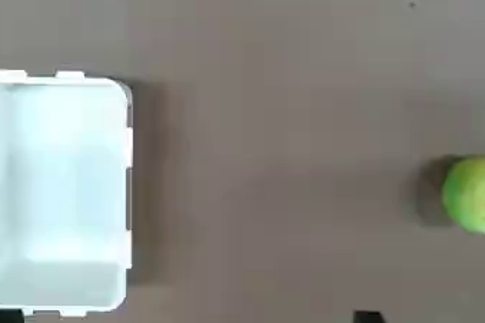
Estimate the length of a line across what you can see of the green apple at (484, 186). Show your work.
Physical span: about 8.0 cm
Opposite edges: (484, 156), (484, 233)
Span in the image = 233 - 156 = 77 px
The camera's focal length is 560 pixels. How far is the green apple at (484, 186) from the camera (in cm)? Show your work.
Distance = focal length * physical span / span in the image = 560 * 8.0 / 77 = 58.2 cm
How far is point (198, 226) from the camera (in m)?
0.616
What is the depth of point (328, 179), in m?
0.614
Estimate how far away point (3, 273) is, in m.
0.572
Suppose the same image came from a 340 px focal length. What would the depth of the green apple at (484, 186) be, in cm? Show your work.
Distance = focal length * physical span / span in the image = 340 * 8.0 / 77 = 35.3 cm
